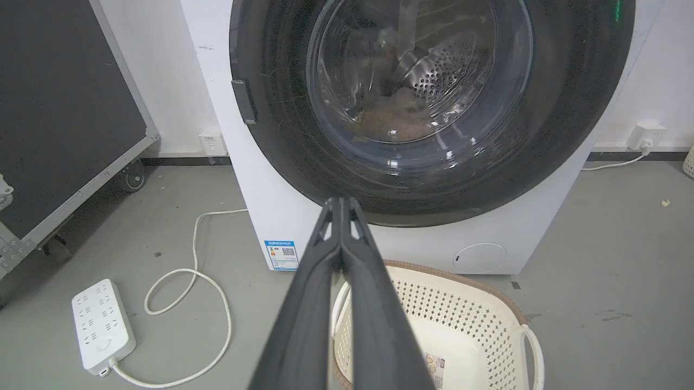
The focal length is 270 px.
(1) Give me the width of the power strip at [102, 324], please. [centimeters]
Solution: 11.2 centimeters.
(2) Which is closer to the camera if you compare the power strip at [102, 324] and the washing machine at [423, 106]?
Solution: The washing machine.
